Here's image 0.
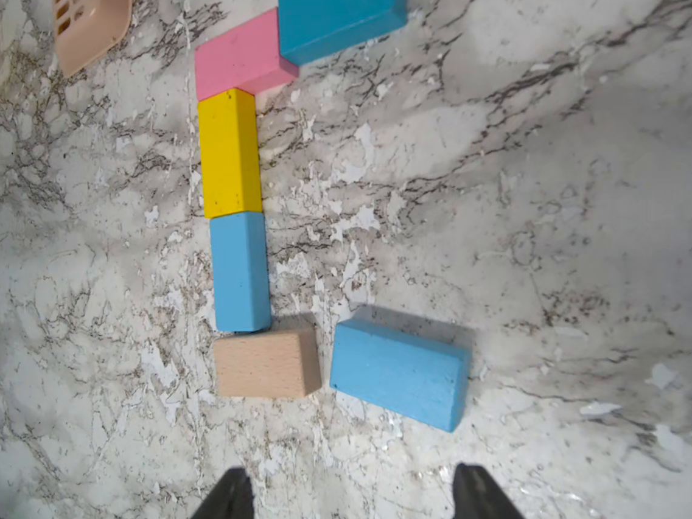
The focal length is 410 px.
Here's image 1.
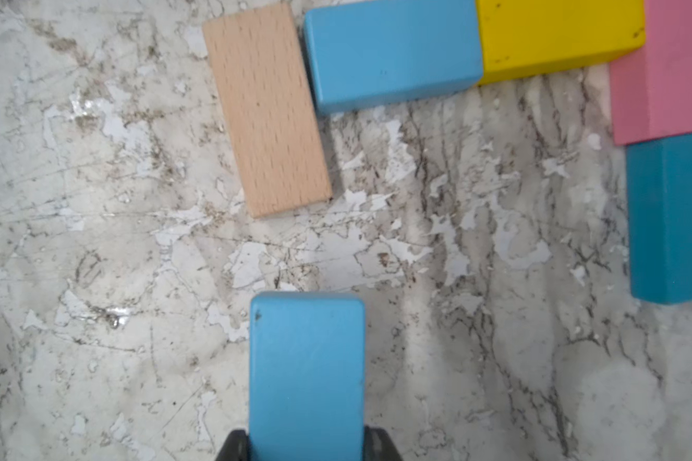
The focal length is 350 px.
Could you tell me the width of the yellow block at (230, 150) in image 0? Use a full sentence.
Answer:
The yellow block at (230, 150) in image 0 has a width of 3.2 cm.
